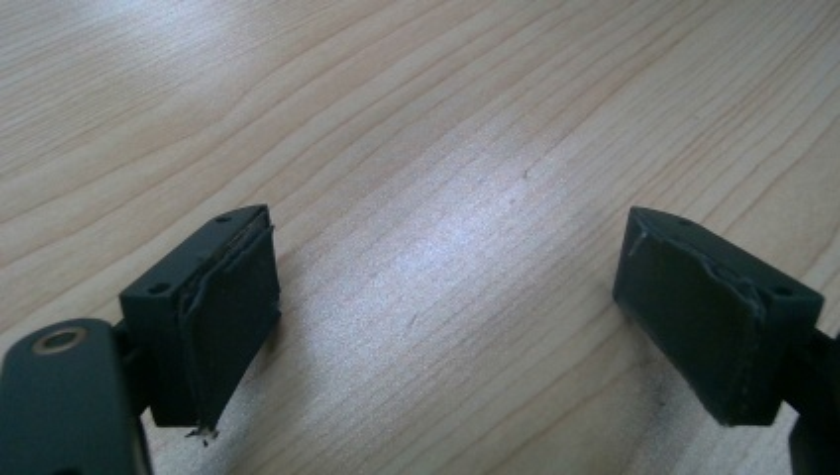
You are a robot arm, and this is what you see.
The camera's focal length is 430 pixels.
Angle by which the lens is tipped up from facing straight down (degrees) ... 24
